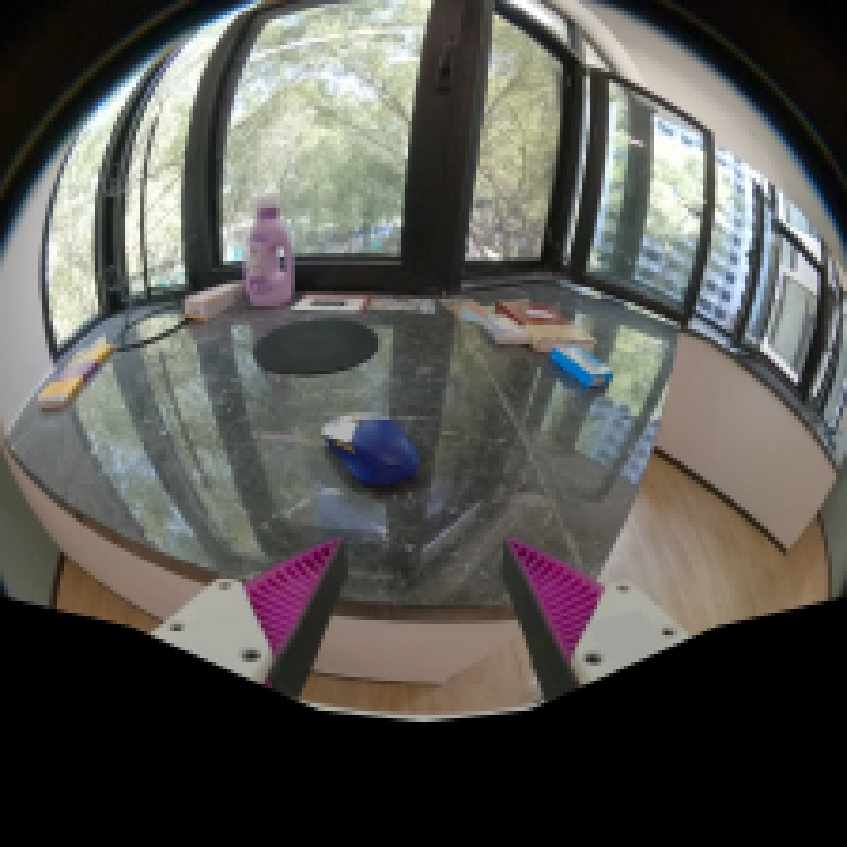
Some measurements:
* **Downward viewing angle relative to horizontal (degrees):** 38°
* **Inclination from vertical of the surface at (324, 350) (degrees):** 89°
